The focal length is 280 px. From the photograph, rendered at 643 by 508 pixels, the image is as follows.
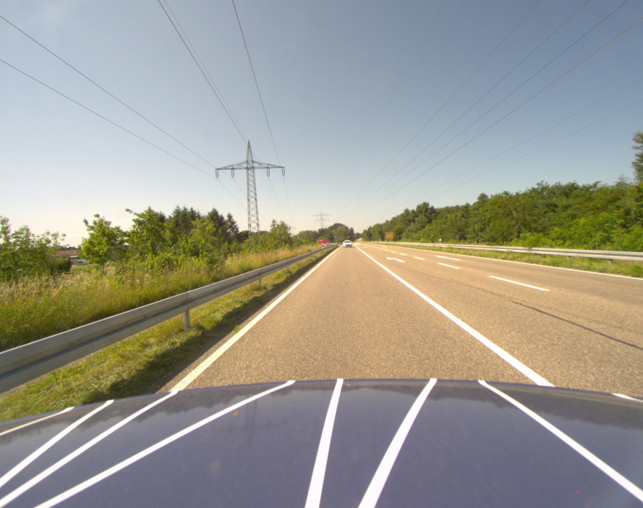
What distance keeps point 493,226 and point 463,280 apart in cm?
2528

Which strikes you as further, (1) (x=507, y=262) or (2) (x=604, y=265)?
(1) (x=507, y=262)

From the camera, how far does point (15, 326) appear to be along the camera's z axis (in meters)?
5.53

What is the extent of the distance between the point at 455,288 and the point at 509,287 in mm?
1637

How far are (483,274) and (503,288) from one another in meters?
3.32

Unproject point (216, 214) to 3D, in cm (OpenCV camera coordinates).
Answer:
(-2577, -985, 7015)

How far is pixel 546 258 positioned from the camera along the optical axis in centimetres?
1378

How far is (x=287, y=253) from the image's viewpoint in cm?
2927

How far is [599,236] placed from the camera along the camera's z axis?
14517mm

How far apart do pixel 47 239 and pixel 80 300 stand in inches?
411

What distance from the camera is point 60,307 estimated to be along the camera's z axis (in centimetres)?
663

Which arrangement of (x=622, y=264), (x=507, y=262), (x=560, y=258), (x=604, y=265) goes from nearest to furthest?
(x=604, y=265) → (x=622, y=264) → (x=560, y=258) → (x=507, y=262)

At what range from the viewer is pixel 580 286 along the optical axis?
7779 millimetres

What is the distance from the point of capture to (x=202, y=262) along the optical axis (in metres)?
14.1

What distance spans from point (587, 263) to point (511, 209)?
20984mm

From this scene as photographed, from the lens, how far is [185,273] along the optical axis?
11.9m

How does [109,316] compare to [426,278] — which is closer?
[109,316]

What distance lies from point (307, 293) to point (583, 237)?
18.5 m

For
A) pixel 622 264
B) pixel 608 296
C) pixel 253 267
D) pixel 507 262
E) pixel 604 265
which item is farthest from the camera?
pixel 253 267

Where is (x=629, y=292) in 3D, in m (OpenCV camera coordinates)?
(8.36, 1.04, 6.93)

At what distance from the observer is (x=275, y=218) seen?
58.1m

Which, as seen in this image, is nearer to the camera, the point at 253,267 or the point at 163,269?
the point at 163,269

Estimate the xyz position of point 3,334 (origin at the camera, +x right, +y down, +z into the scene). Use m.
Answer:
(-5.63, 1.40, 5.40)
